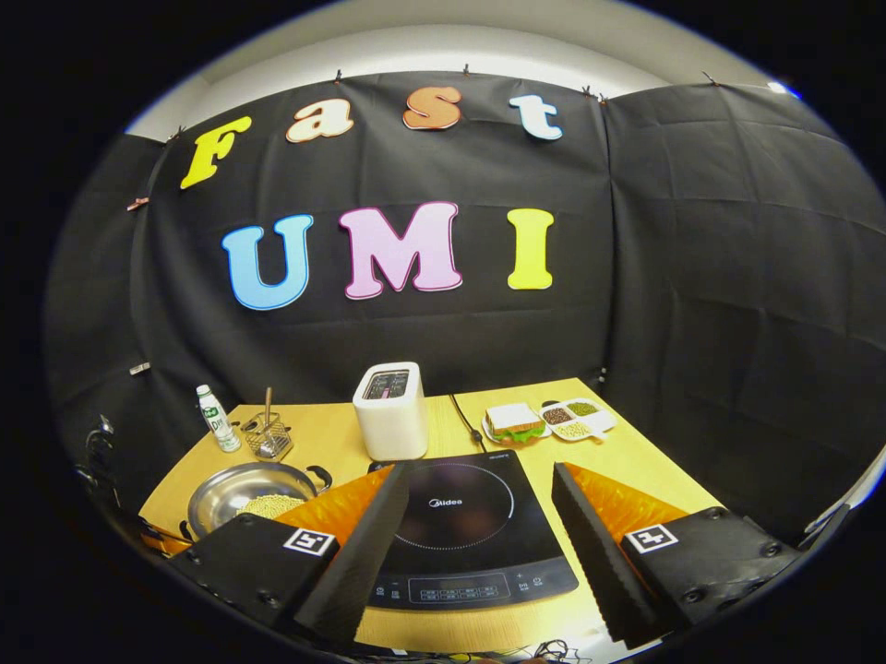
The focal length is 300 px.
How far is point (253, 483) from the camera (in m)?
0.399
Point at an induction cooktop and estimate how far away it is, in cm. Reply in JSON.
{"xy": [474, 554], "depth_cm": 27.6}
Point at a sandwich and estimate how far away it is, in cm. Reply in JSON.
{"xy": [516, 425], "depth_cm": 59.5}
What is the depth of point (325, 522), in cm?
8.0
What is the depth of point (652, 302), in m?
0.905
